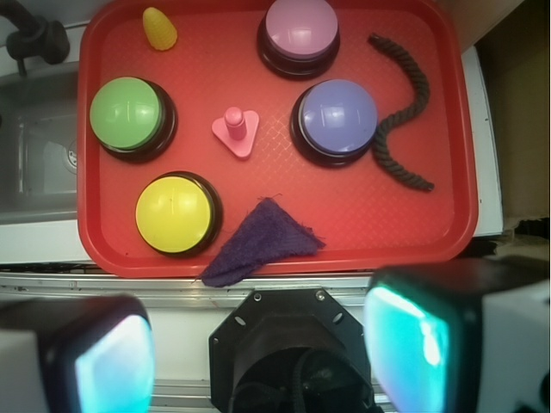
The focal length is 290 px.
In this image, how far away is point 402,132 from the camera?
0.974 feet

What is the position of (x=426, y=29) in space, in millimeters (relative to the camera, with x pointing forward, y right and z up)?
(305, 190, 209)

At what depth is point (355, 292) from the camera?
28.2cm

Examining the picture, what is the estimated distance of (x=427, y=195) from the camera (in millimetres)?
294

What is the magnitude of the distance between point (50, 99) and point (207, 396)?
0.360 meters

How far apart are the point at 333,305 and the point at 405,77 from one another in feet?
0.835

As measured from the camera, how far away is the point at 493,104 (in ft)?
1.017

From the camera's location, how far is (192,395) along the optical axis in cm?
27.8

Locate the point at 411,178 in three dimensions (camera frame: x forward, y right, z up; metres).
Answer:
(0.287, 0.155, 0.033)

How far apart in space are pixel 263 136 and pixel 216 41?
0.117 m

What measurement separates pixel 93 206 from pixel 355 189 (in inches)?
10.58

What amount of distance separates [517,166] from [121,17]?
1.551ft

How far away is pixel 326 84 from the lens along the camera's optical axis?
0.863ft

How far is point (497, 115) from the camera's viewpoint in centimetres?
30.8

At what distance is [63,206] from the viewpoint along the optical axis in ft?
0.949

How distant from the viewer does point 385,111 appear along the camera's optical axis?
298 mm

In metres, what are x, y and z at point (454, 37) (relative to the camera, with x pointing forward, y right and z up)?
(0.292, 0.215, 0.194)

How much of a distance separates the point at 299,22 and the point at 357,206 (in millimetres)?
190

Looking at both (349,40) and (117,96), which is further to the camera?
(349,40)
